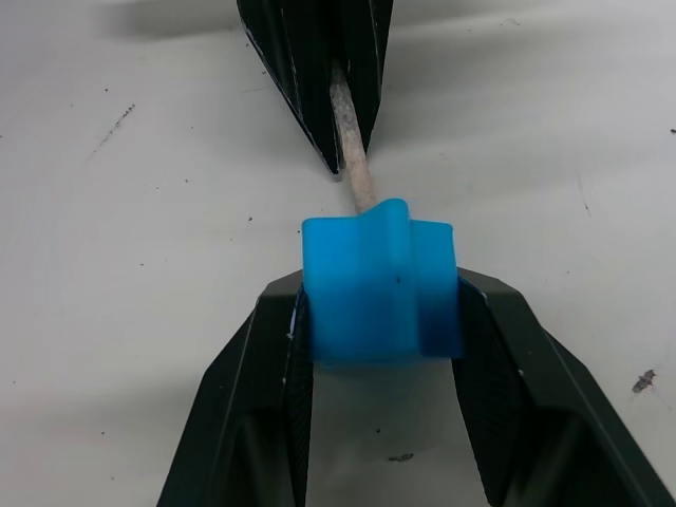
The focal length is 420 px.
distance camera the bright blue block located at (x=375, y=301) 2.9 in
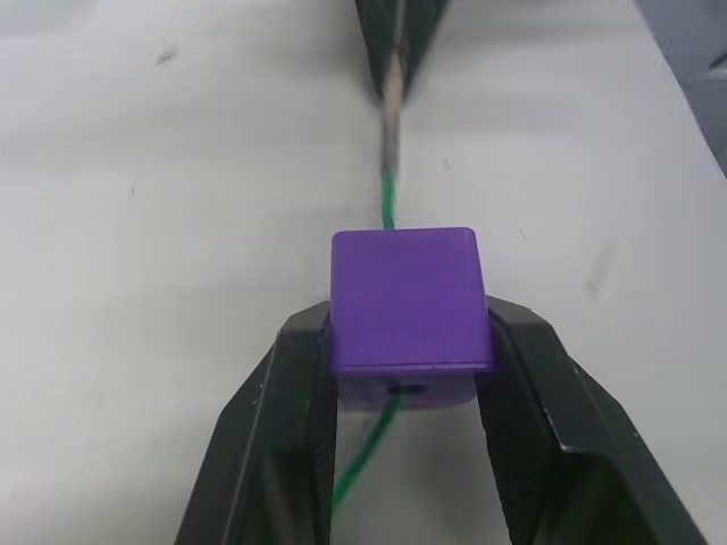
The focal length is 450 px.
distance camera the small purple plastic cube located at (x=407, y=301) 3.2 in
